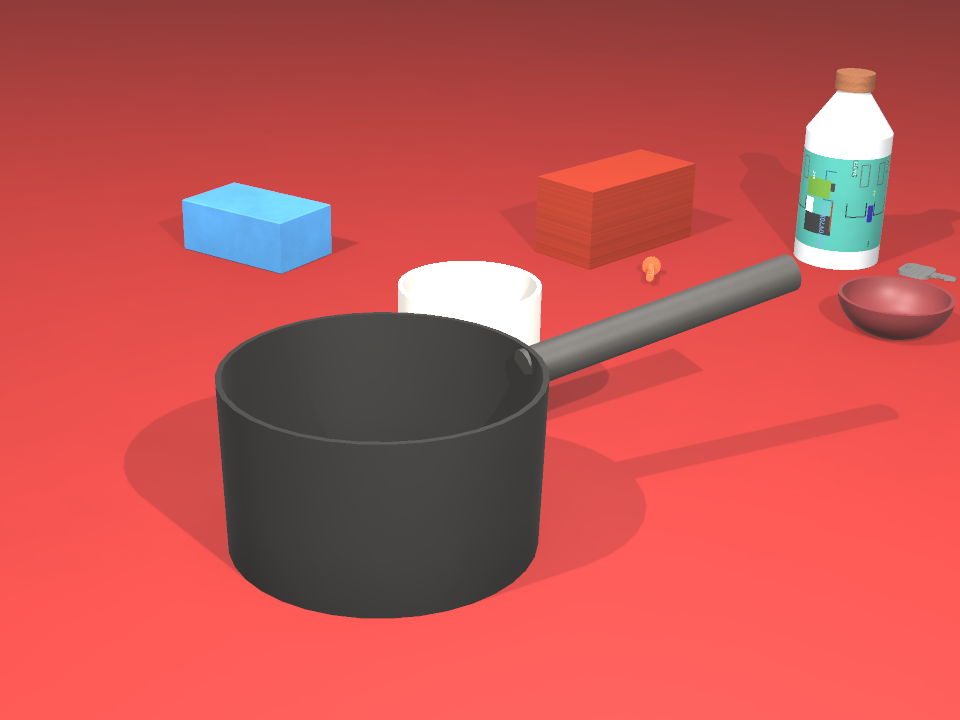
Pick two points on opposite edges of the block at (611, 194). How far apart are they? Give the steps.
Physical size ~ 8.6 cm
Endpoints: (602, 159), (628, 256)
Apparent size = sqrt((628 - 602)**2 + (256 - 159)**2) = 100 px
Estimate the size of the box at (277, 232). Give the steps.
Physical size ~ 12.0 cm
Endpoints: (183, 211), (330, 244)
Apparent size = sqrt((330 - 183)**2 + (244 - 211)**2) = 151 px
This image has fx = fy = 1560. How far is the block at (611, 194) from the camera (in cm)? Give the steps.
Distance = focal length * physical size / apparent size = 1560 * 8.6 / 100 = 134.2 cm
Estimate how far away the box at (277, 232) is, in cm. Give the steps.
Distance = focal length * physical size / apparent size = 1560 * 12.0 / 151 = 124.0 cm
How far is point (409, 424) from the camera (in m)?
0.895
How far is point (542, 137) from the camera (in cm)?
160.6
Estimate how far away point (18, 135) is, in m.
1.574
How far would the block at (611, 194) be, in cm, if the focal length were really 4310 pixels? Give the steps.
Distance = focal length * physical size / apparent size = 4310 * 8.6 / 100 = 370.7 cm
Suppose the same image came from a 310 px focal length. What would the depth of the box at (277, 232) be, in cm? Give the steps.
Distance = focal length * physical size / apparent size = 310 * 12.0 / 151 = 24.6 cm
